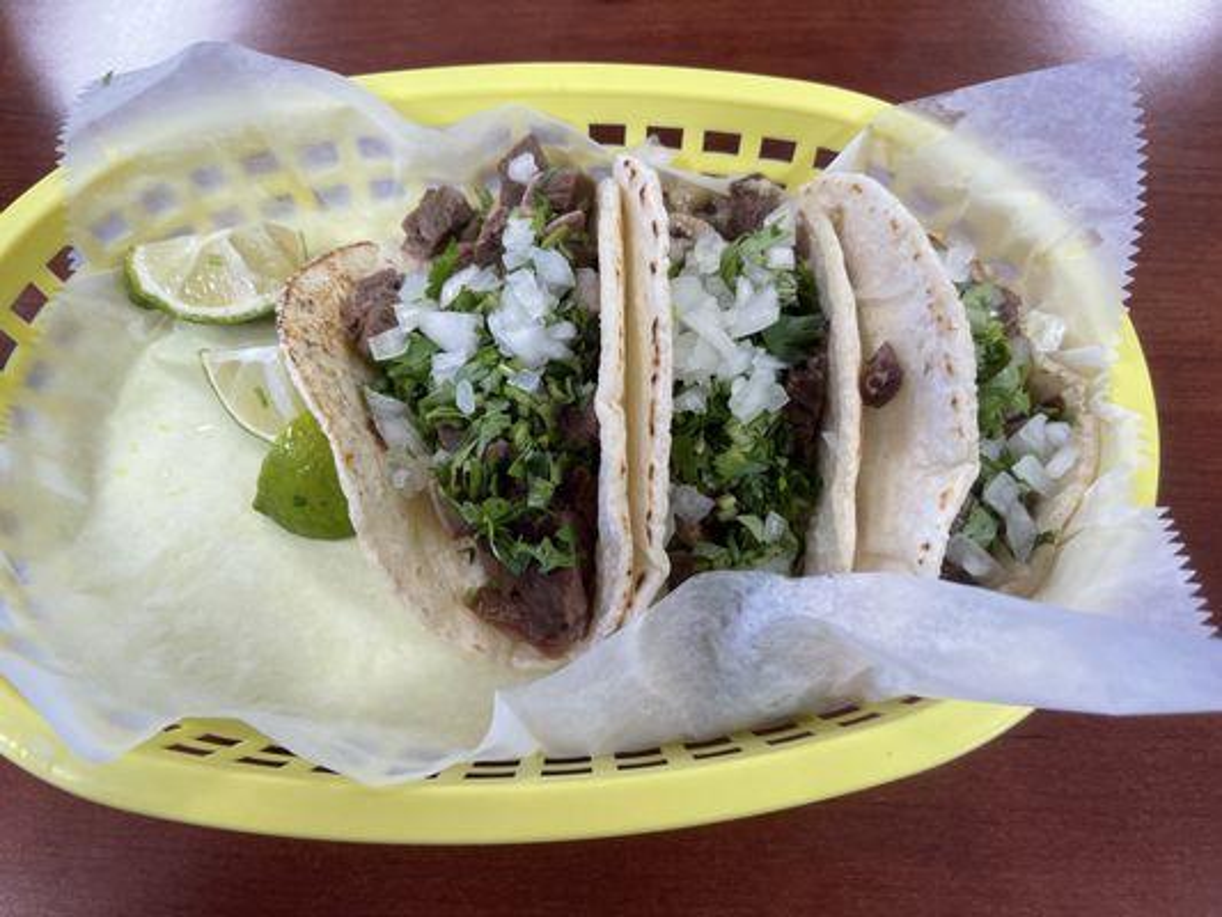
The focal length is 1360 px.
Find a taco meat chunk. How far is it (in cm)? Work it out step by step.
Position in the image: (372, 308)
Edge pixels: (356, 345), (390, 269)
Size in pixels = √((390 − 356)² + (345 − 269)²) = 83 px
Physical size ≈ 2.2 cm
Distance from the camera = focal length × physical size ÷ size in pixels = 1360 × 2.2 ÷ 83 = 36.0 cm
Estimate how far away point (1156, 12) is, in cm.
47.0
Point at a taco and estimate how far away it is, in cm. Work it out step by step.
Position in the image: (484, 404)
Edge pixels: (457, 189), (512, 661)
Size in pixels = √((512 − 457)² + (661 − 189)²) = 475 px
Physical size ≈ 11.9 cm
Distance from the camera = focal length × physical size ÷ size in pixels = 1360 × 11.9 ÷ 475 = 34.1 cm
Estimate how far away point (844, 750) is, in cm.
30.6
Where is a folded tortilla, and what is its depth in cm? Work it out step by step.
Position in the image: (416, 519)
Edge pixels: (319, 257), (581, 647)
Size in pixels = √((581 − 319)² + (647 − 257)²) = 470 px
Physical size ≈ 11.8 cm
Distance from the camera = focal length × physical size ÷ size in pixels = 1360 × 11.8 ÷ 470 = 34.1 cm
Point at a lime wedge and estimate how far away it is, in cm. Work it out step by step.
Position in the image: (216, 273)
Edge pixels: (127, 285), (303, 260)
Size in pixels = √((303 − 127)² + (285 − 260)²) = 178 px
Physical size ≈ 5.2 cm
Distance from the camera = focal length × physical size ÷ size in pixels = 1360 × 5.2 ÷ 178 = 39.7 cm
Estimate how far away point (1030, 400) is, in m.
0.361
